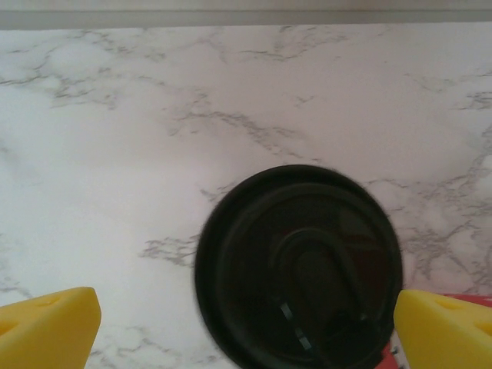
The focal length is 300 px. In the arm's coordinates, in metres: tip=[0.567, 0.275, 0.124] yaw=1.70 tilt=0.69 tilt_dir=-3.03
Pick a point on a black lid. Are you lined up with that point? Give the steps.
Black lid: pixel (297, 263)
Going straight down, the gripper lands at: (247, 297)
Gap right in the image ≈ 0.019 m
Gap up in the image ≈ 0.013 m
Image right, in the arm's axes = (cos(yaw), sin(yaw)) = (cos(1.70), sin(1.70)) = (-0.129, 0.992)
Image up, in the arm's axes = (-sin(yaw), cos(yaw)) = (-0.992, -0.129)
Move = gap right · image right + gap up · image up = 0.019 · (-0.129, 0.992) + 0.013 · (-0.992, -0.129) = (-0.015, 0.017) m
New position = tip + move = (0.567, 0.275) + (-0.015, 0.017) = (0.552, 0.292) m
Length of the move = √((-0.015)² + 0.017²) = 0.023 m
Lined up (within 0.02 m)? 0.023 ≥ 0.02, so no
